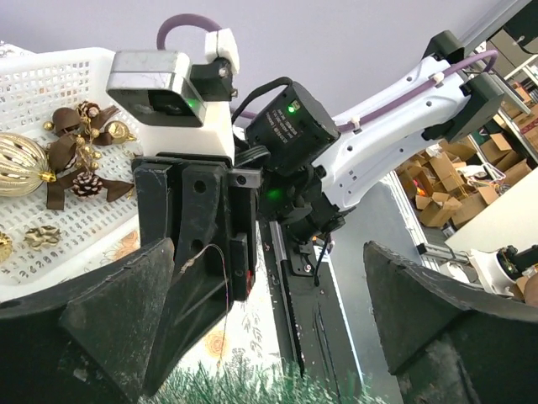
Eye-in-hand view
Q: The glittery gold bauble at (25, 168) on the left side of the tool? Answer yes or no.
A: yes
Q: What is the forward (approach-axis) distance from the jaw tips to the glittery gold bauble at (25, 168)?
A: Roughly 19.6 cm ahead of the tips.
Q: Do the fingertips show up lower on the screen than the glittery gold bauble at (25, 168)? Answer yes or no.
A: Yes.
